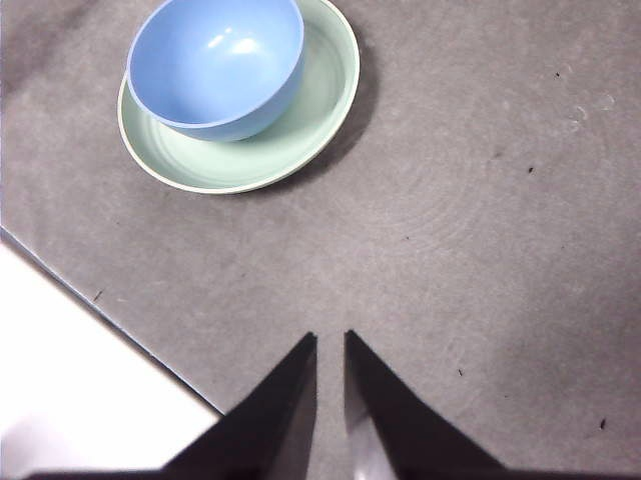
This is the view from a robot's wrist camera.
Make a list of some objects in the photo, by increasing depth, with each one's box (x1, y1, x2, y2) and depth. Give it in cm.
light green plate: [118, 0, 360, 194]; 35.5 cm
blue bowl: [127, 0, 303, 141]; 38.0 cm

